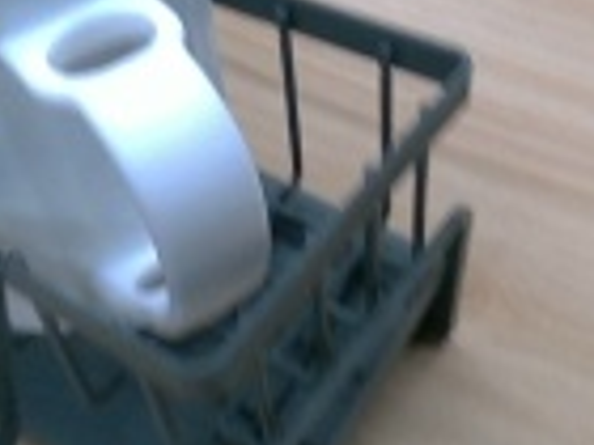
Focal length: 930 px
What's the depth to the surface at x=498, y=116?
~324 millimetres.
How far does the camera sit from the basket at x=320, y=375?
~198 millimetres.
The surface at x=133, y=116 and the basket at x=320, y=375: distance?
~81 millimetres.
Is the surface at x=485, y=180 nearer to the camera than the surface at x=218, y=214, or the other way round?
The surface at x=218, y=214.
How far is the surface at x=579, y=74 from me, looking through this camera?
~335 millimetres.
Need depth of the surface at x=591, y=370 from the camera.
~256 millimetres.
Need to know if the surface at x=515, y=10 is further from the camera than the surface at x=133, y=116. True or false?
True.
